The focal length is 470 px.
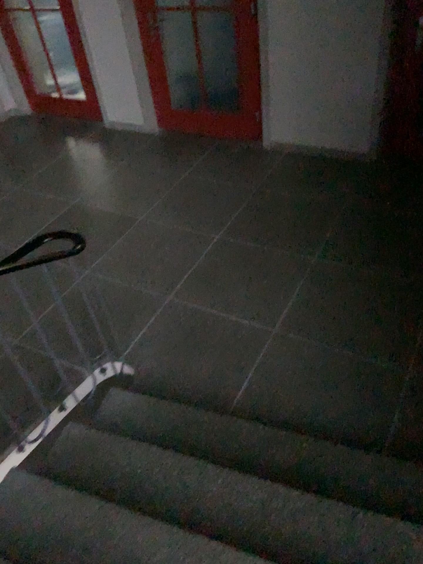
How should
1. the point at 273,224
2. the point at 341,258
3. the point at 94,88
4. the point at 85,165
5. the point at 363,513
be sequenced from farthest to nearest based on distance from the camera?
1. the point at 94,88
2. the point at 85,165
3. the point at 273,224
4. the point at 341,258
5. the point at 363,513

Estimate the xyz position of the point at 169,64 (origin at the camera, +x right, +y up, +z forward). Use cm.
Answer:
(-38, 198, 439)

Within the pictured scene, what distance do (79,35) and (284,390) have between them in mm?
3916

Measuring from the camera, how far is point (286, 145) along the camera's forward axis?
13.8ft

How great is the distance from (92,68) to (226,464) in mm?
4130

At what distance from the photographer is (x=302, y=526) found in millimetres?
1631

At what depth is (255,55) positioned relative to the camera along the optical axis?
387 cm

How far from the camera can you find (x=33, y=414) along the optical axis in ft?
8.18

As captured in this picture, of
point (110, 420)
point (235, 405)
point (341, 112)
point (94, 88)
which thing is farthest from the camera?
point (94, 88)

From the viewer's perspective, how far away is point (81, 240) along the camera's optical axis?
3.53 meters

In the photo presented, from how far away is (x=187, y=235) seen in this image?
3.46 meters

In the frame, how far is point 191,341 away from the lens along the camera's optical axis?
107 inches

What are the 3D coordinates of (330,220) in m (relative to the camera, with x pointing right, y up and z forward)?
(0.87, 0.40, 3.41)

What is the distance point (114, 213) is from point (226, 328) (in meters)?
1.57

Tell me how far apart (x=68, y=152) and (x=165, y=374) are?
3012 millimetres

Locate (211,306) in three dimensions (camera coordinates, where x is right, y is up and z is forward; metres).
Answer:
(0.01, -0.19, 2.90)

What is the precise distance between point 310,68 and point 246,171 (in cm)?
94

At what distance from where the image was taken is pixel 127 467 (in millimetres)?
1852

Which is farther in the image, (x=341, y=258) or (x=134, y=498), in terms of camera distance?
(x=341, y=258)

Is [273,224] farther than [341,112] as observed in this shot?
No

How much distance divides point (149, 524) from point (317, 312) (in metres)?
1.59

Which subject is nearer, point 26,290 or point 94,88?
point 26,290

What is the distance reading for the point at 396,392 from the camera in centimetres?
231
